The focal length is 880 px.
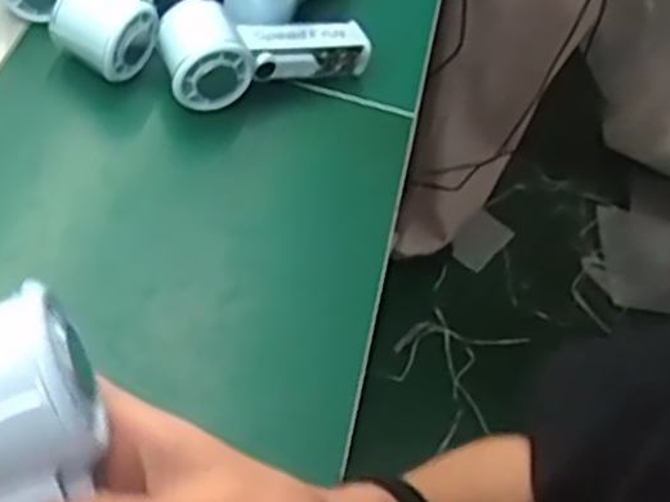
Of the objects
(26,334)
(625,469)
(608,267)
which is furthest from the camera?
(608,267)

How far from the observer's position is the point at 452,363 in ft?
4.951

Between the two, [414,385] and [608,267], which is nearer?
[414,385]

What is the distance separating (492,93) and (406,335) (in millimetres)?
428

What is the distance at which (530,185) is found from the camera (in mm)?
1848

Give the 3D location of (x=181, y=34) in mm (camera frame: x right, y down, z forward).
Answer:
(-111, -156, 626)

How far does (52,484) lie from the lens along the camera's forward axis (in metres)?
0.256

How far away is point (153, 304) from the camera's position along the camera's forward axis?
52.5cm

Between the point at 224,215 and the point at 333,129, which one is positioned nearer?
the point at 224,215

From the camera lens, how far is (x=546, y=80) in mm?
1292

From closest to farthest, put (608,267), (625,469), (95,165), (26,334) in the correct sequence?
(26,334) → (625,469) → (95,165) → (608,267)

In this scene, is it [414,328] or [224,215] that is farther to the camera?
[414,328]

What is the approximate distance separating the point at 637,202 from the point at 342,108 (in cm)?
122.1

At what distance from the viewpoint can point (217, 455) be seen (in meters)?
0.293

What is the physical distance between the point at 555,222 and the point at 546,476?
1395 mm

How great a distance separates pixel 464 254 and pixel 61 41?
1.131 m

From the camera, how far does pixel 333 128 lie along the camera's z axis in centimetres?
66.5

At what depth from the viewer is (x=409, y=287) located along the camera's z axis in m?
1.579

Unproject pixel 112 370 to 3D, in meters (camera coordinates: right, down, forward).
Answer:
(-0.128, 0.069, 0.495)

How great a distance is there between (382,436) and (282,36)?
85.1 cm

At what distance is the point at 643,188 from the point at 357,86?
1.233 m

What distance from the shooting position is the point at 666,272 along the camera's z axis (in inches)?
67.14

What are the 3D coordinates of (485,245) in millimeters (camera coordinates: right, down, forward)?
(261, -10, 1682)
